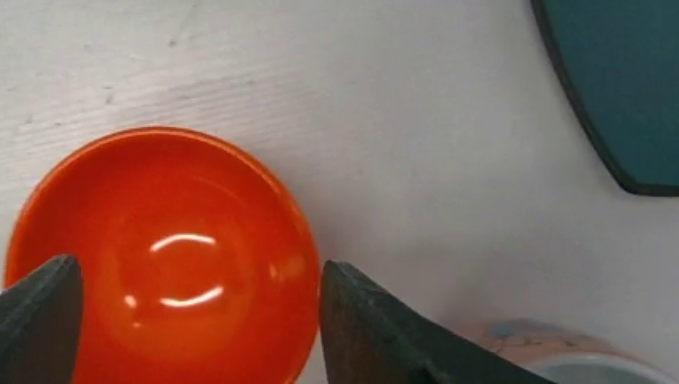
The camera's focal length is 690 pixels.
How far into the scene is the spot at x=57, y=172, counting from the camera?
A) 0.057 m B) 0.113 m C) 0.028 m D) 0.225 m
D
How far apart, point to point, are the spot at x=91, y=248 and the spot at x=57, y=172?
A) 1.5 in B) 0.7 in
A
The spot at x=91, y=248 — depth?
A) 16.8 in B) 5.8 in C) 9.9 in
C
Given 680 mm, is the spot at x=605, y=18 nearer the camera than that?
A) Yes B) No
A
